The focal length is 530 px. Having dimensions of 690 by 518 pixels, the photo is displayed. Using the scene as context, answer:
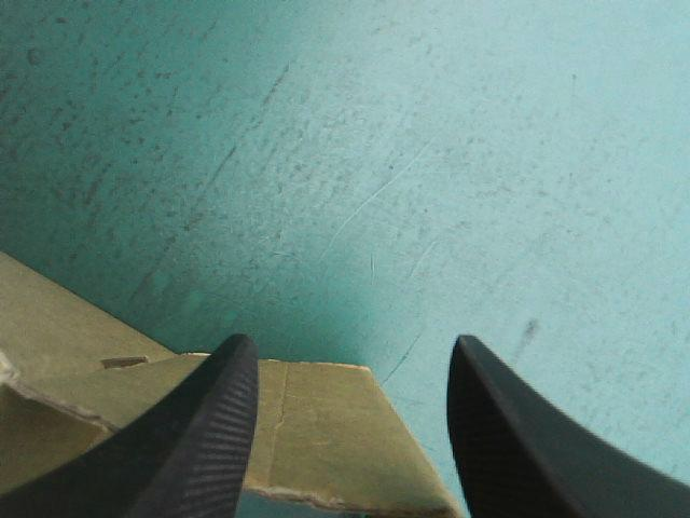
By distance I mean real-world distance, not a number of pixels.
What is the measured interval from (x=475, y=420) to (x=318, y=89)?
231 mm

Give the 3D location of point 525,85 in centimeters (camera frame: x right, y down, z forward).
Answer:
(10.2, -8.3, 30.2)

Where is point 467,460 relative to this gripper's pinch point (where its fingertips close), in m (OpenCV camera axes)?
(0.023, 0.012, -0.017)

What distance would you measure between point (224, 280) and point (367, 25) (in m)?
0.162

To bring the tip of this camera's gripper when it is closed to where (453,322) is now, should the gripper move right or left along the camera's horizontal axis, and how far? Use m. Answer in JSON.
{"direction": "right", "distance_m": 0.060}

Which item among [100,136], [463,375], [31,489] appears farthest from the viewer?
[100,136]

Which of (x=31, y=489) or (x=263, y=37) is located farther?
(x=263, y=37)

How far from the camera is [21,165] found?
28.8 centimetres

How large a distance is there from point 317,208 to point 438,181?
0.069 meters

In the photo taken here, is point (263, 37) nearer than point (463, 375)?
No

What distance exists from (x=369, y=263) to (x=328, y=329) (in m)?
0.043

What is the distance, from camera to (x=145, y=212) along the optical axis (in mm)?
291

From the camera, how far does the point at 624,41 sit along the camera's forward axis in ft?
1.000

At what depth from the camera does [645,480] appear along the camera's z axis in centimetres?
6.8

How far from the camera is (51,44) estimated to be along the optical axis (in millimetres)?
289

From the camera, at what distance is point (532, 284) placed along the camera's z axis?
0.299 meters

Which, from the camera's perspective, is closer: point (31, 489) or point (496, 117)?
point (31, 489)

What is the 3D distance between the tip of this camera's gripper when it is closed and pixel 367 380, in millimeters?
151

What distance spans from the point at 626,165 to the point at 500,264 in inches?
3.58

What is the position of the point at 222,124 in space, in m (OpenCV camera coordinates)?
(-0.067, -0.060, 0.294)

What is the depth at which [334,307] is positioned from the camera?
295 millimetres

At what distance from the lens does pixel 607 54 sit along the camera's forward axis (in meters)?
0.304

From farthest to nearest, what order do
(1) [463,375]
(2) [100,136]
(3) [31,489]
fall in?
(2) [100,136] > (1) [463,375] > (3) [31,489]

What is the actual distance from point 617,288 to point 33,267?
1.047 ft

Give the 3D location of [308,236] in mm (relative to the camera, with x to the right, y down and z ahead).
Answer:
(-19, 2, 295)

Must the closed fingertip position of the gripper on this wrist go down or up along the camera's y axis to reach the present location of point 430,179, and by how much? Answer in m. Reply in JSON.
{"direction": "up", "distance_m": 0.063}

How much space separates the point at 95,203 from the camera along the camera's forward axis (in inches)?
11.38
